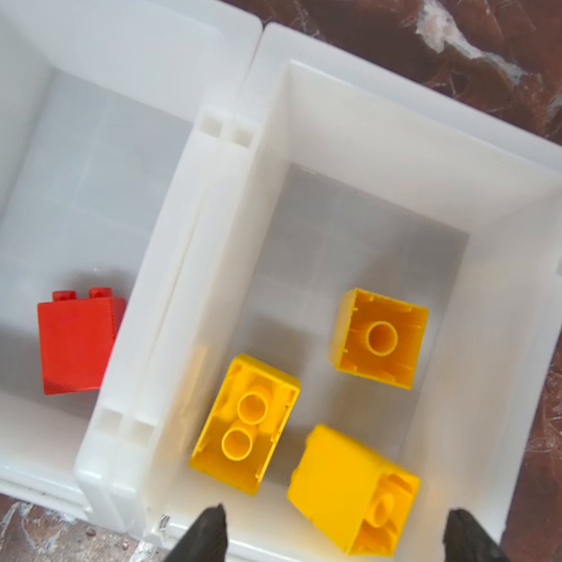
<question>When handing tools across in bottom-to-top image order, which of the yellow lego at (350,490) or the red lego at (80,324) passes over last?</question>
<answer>The red lego</answer>
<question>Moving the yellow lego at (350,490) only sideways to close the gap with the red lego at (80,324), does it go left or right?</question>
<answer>Left</answer>
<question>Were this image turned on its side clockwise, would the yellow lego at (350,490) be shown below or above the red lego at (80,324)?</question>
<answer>Below</answer>
